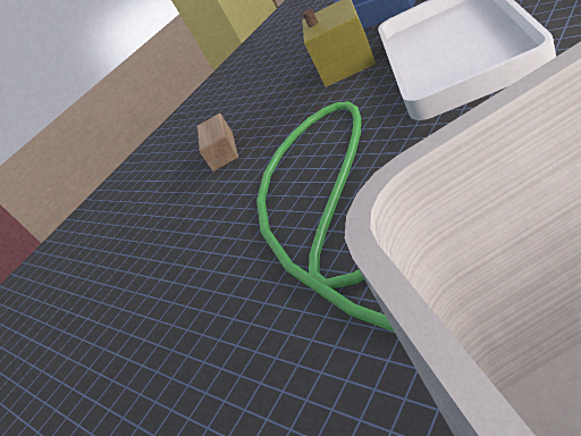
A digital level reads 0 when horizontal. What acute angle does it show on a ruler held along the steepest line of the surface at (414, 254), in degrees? 90 deg
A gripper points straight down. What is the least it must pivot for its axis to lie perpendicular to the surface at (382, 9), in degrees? 90 deg
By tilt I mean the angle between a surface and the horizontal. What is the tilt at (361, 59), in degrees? 90 deg
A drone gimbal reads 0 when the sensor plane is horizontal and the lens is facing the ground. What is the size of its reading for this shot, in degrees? 56 deg
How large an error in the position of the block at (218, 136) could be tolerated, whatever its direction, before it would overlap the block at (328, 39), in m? 0.10 m
